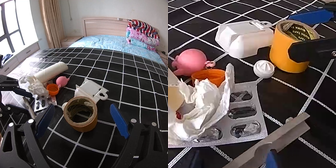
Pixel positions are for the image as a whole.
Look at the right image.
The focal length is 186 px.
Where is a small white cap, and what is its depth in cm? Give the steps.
Location: (263, 68)
Opposite edges: (253, 69), (274, 69)
Size in the image = 274 - 253 = 21 px
Physical size ≈ 2.1 cm
Depth = focal length × physical size / size in the image = 186 × 2.1 / 21 = 18.6 cm
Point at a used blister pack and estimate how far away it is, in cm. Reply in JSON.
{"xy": [244, 113], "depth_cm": 14.8}
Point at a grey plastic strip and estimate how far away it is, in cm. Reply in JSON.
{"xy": [259, 147], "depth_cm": 12.8}
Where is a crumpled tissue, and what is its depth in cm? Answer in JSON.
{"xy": [181, 123], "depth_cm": 10.5}
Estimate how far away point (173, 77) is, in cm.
12.7
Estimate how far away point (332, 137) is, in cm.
14.3
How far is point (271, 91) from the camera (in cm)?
17.0
